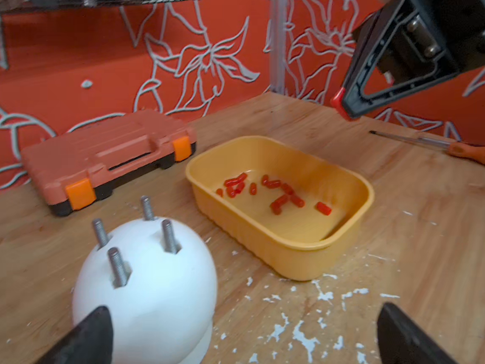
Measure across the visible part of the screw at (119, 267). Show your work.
Real size ≈ 2.8 cm
Opposite edges: (115, 247), (123, 286)
Size in the image = √((123 - 115)² + (286 - 247)²) = 40 px
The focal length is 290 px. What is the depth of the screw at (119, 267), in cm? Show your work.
Distance = focal length × real size / size in the image = 290 × 2.8 / 40 = 20.3 cm
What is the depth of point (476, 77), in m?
0.613
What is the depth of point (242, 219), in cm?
32.3
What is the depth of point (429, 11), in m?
0.203
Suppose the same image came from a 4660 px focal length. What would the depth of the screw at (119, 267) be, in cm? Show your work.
Distance = focal length × real size / size in the image = 4660 × 2.8 / 40 = 326.2 cm
